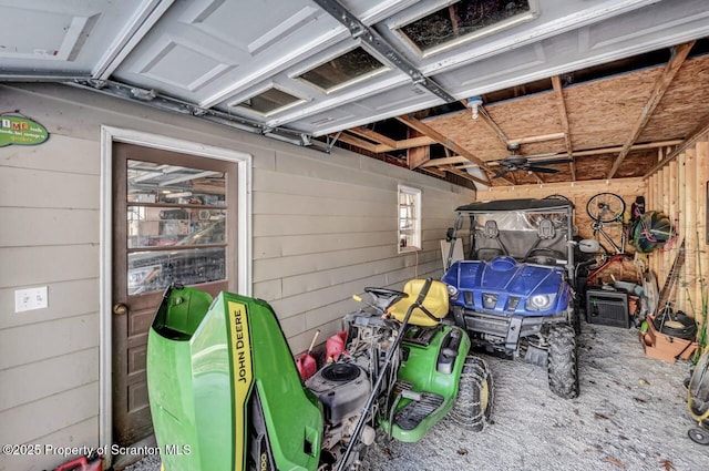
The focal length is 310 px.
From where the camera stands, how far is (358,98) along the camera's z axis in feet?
7.06

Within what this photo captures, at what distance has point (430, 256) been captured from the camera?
630 centimetres

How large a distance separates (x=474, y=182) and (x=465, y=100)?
6296mm

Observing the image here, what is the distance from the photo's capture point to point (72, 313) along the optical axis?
191 cm

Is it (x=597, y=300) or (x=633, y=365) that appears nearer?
(x=633, y=365)

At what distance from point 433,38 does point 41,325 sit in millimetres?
2743

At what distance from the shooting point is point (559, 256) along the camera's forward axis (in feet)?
12.9

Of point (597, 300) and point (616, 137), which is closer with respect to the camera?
point (616, 137)

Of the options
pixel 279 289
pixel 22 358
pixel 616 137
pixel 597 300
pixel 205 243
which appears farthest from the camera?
pixel 597 300

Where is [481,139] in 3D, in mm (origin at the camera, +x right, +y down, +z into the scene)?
(1649, -1253, 3967)

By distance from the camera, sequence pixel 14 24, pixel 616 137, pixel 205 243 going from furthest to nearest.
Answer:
1. pixel 616 137
2. pixel 205 243
3. pixel 14 24

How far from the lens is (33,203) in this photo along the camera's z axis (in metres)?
1.77

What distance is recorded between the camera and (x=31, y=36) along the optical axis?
1317mm

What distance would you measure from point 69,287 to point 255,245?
4.38ft

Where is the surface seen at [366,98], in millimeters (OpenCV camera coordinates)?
(86, -1013, 2250)

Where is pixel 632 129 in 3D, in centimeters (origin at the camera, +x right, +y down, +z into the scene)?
(326, -125, 358)

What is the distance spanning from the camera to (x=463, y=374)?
2.35 m

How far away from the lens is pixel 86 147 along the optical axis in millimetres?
1953

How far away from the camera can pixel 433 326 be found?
8.78 feet

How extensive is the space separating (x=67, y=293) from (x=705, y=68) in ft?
15.1

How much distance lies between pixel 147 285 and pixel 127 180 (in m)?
0.79

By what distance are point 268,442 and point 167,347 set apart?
1.67ft

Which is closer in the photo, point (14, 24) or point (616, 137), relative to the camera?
point (14, 24)
